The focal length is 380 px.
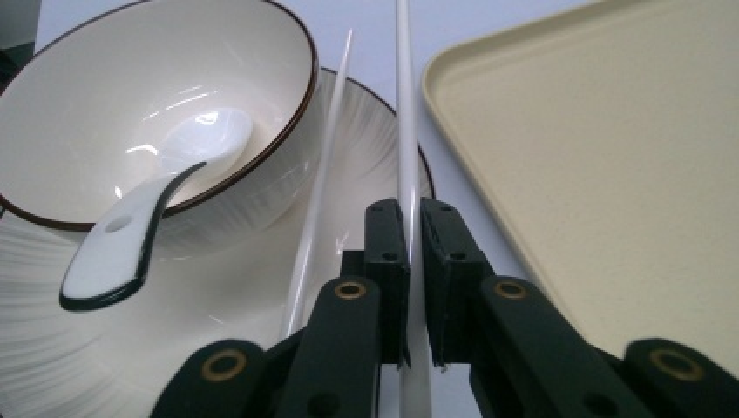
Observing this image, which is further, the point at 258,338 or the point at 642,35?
the point at 642,35

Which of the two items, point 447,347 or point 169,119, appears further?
point 169,119

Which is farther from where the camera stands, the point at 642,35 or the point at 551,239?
the point at 642,35

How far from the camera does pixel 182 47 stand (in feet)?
0.546

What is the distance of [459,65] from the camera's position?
0.221m

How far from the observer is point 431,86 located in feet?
0.697

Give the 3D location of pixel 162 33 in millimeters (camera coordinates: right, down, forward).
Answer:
(-90, -76, 162)

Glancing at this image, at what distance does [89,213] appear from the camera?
5.46 inches

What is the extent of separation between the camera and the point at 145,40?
161 mm

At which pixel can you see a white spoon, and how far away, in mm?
(138,223), 89 mm

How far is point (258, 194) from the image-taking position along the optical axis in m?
0.118

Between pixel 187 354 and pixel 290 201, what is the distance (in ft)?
0.244

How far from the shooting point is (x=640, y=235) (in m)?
0.164

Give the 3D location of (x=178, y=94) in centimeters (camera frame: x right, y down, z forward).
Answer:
(-8.8, -5.3, 17.3)

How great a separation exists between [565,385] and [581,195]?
149 mm

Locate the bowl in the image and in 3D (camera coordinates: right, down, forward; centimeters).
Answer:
(164, 86), at (-9.3, -5.6, 17.0)

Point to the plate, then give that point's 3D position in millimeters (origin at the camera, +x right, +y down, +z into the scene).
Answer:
(366, 112), at (-1, -47, 182)

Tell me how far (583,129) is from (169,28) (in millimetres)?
203

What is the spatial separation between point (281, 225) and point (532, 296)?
127mm

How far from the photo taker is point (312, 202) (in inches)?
6.90
